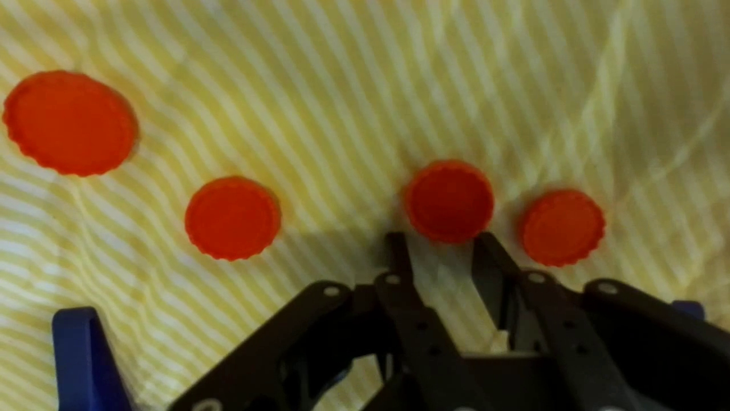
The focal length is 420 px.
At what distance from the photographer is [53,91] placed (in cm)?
12.0

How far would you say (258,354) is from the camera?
3.74 inches

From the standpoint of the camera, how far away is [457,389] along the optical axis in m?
0.076

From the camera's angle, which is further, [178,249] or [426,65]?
[178,249]

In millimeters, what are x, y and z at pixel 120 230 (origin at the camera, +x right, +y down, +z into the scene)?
(-89, 8, 151)

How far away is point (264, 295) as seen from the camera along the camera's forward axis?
169 millimetres

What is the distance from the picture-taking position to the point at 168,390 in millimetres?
188

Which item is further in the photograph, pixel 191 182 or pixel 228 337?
pixel 228 337

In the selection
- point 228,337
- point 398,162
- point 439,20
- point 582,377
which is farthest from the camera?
point 228,337

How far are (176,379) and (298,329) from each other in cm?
11.5

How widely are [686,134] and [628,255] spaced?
51mm

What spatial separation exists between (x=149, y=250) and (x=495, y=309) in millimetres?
127

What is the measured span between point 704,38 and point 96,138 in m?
0.183

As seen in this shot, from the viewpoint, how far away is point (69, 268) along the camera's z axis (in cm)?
15.8

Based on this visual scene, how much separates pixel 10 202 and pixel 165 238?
4.9cm

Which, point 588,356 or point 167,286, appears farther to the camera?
point 167,286

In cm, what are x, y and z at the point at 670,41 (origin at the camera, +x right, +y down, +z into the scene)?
(9.1, -5.0, 12.6)

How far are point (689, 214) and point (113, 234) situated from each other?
0.211 meters

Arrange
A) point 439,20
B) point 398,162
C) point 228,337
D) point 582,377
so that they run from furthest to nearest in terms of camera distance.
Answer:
point 228,337 > point 398,162 > point 439,20 > point 582,377

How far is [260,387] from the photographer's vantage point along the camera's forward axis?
86 millimetres

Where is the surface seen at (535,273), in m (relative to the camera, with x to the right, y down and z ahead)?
(0.052, 0.020, 0.129)

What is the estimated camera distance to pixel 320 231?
0.517 feet

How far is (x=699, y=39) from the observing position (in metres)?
0.123
